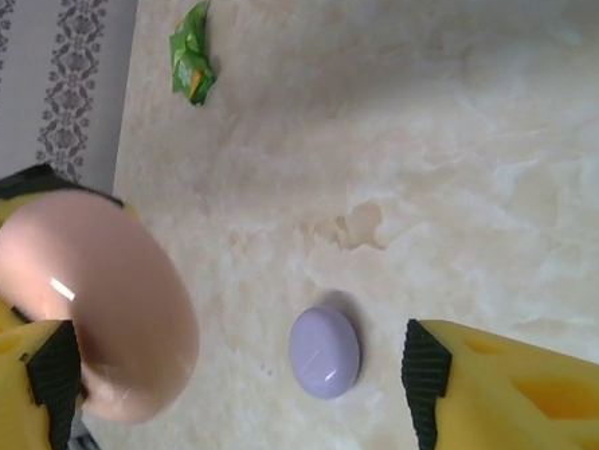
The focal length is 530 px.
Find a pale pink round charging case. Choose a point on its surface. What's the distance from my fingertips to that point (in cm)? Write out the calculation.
Where the fingertips would meet: at (242, 346), depth ≈ 9.3 cm
Pale pink round charging case: at (73, 258), depth ≈ 9.3 cm
Forward = object depth - fingertip depth = 9.3 - 9.3 = 0.0 cm
Right of the fingertips ≈ -3.0 cm
Down from the fingertips ≈ -1.5 cm
Distance = √(forward² + right² + down²) = √(0.0² + (-3.0)² + (-1.5)²) = 3.4 cm
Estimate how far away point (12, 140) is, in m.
0.75
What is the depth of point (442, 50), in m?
0.27
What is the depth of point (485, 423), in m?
0.07
